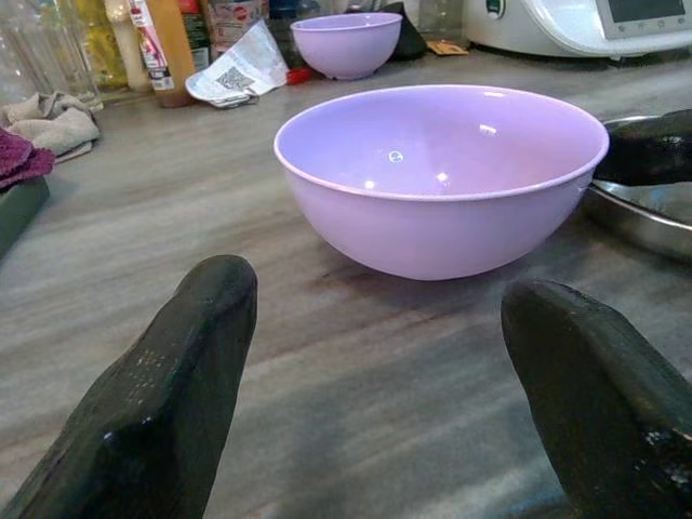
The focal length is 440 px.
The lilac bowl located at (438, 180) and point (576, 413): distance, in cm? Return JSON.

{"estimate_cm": 19.3}

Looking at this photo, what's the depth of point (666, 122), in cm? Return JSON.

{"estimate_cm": 19.9}

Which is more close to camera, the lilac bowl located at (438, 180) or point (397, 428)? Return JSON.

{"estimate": "point (397, 428)"}

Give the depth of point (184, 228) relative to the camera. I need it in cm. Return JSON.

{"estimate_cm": 26.9}

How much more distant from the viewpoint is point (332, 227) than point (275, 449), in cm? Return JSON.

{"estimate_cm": 3.0}

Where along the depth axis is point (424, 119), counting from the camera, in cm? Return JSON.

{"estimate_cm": 25.2}

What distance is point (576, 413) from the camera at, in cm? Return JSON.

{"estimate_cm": 7.3}

